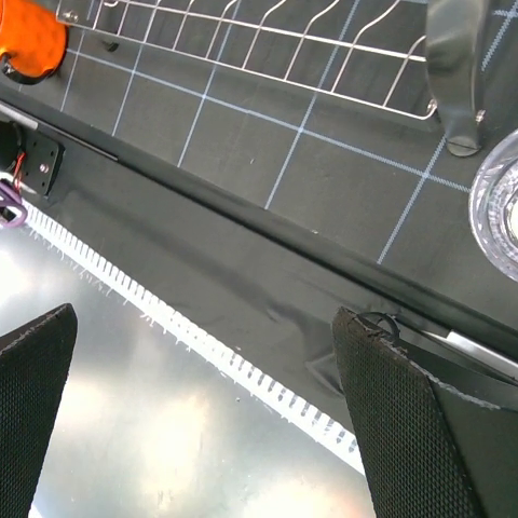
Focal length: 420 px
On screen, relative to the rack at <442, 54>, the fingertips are lower.
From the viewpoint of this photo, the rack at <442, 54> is 171 mm away.
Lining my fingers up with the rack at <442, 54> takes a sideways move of 97 mm to the right.
